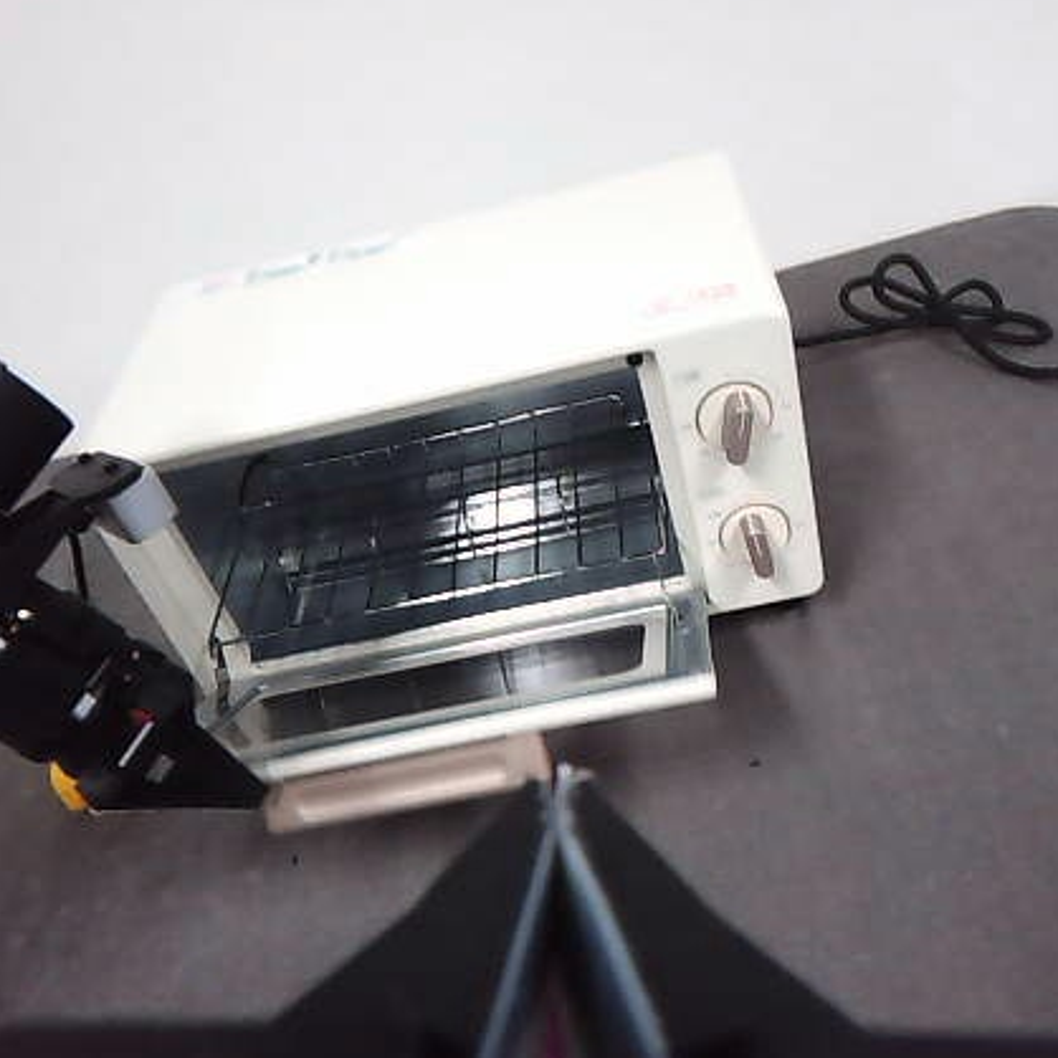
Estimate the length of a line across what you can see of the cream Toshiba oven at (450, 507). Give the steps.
Actual size ≈ 35.3 cm
Endpoints: (137, 584), (801, 422)
Size in the image = √((801 − 137)² + (584 − 422)²) = 683 px
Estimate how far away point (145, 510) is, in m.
0.484
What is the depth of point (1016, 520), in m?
0.674
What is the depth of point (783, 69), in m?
0.884
